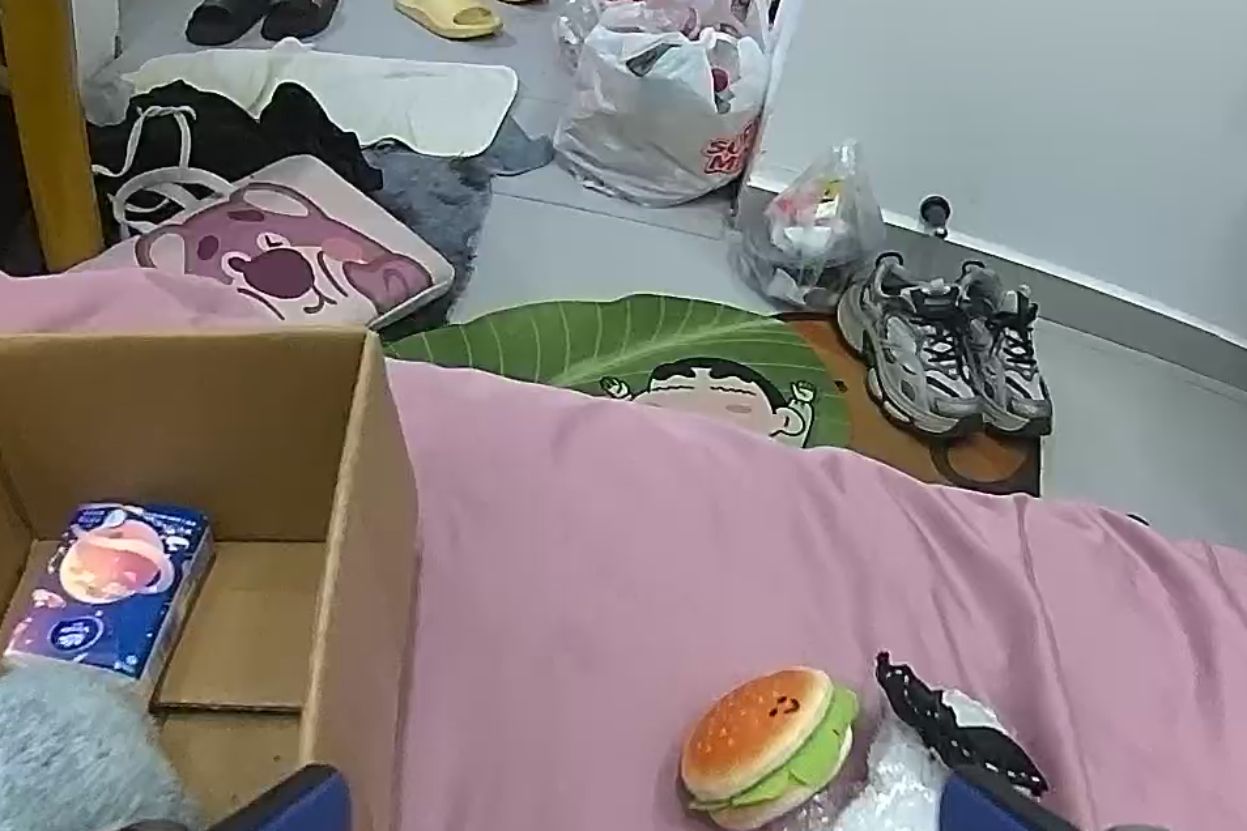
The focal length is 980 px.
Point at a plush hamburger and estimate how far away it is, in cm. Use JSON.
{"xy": [769, 744], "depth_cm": 28.1}
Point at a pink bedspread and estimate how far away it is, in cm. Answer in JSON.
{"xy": [616, 561], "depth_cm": 35.5}
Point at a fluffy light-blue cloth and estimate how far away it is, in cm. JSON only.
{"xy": [42, 761], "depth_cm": 18.8}
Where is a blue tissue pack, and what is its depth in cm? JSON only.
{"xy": [107, 601], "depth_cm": 27.3}
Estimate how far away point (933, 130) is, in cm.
119.2
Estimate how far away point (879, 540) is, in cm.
37.9
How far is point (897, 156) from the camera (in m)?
1.232
